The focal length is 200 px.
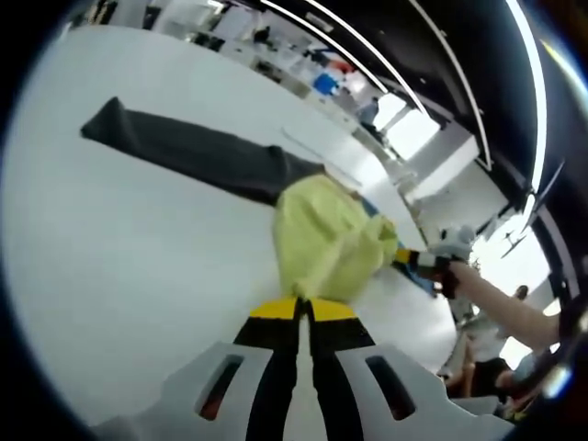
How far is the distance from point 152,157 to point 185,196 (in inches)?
2.65

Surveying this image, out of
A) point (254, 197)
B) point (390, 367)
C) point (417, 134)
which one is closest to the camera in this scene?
point (390, 367)

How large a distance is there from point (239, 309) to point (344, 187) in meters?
0.363

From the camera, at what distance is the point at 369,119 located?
380.0 centimetres

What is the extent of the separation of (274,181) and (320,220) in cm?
9.0

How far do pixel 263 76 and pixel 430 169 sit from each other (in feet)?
13.162

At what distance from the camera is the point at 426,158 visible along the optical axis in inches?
142.62

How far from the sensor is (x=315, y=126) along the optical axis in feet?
2.186

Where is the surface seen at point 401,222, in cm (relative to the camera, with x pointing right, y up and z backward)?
(35.4, -2.7, -63.6)

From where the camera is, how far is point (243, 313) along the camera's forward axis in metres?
0.147

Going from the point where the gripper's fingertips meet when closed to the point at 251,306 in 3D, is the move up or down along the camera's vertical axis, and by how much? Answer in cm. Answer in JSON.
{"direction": "down", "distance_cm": 3.0}

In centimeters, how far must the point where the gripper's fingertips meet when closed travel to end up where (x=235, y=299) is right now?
6.4

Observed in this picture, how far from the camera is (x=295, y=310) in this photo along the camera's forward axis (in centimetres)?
9.7

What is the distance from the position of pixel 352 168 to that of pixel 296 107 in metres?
0.334

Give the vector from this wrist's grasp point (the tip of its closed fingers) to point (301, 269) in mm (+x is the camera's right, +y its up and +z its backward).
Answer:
(2, -12, -93)

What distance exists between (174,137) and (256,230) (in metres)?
0.169

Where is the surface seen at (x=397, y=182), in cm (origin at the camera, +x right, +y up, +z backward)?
(133.2, 45.9, -247.4)

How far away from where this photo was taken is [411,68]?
2.996 meters

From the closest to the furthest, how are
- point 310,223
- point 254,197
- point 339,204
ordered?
point 254,197 < point 310,223 < point 339,204

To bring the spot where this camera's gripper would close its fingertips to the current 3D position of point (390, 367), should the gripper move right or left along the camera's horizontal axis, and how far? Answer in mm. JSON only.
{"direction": "right", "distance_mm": 33}

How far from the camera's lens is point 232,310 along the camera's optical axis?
14.2 cm

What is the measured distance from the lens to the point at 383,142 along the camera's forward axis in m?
2.590

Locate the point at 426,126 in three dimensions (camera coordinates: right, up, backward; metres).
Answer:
(3.389, 2.414, -4.106)

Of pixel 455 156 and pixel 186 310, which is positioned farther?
pixel 455 156

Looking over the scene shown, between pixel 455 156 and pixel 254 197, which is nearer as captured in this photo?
pixel 254 197

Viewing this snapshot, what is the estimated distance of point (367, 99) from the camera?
4958 millimetres

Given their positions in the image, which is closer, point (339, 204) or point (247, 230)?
point (247, 230)
